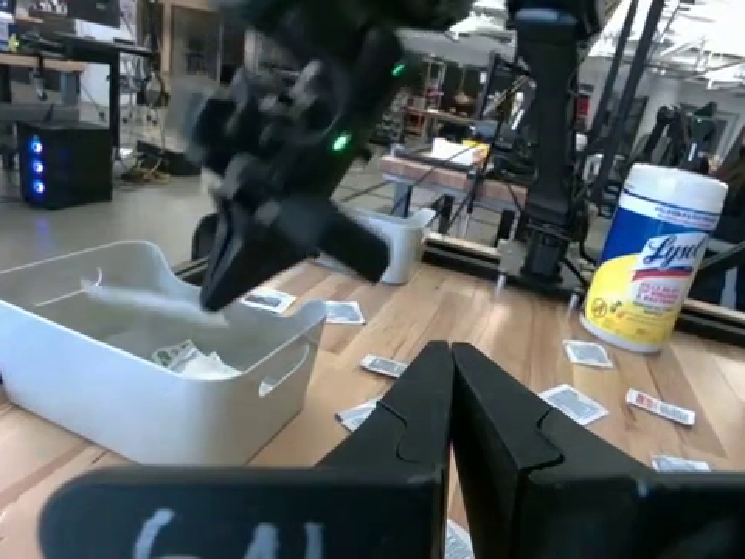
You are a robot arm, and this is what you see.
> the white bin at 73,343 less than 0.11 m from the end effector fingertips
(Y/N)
N
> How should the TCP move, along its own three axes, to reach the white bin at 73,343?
0.200 m left, 0.071 m down, 0.155 m forward
